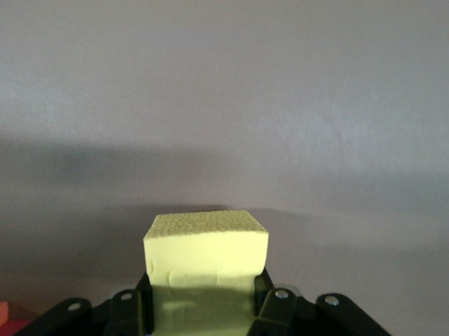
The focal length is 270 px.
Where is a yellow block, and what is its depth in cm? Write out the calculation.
Pixel: (205, 257)
Opposite edges: (147, 273), (259, 273)
Apparent size = 259 − 147 = 112 px
True size ≈ 5.3 cm
Distance from the camera = focal length × true size / apparent size = 270 × 5.3 / 112 = 12.8 cm
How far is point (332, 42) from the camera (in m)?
0.20
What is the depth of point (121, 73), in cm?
20.2
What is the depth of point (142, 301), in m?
0.11
